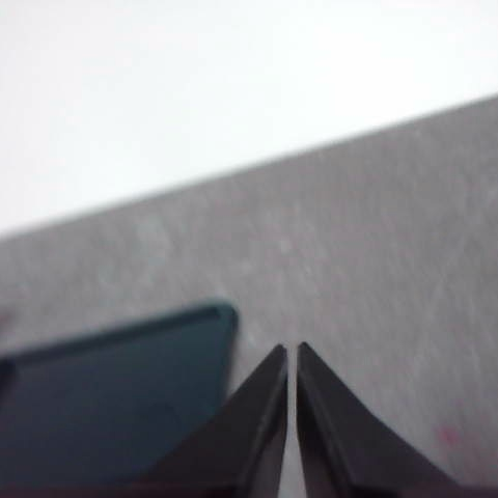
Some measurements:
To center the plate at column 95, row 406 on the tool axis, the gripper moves 144 mm left and 164 mm down.
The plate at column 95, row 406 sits 282 mm from the gripper's fingertips.
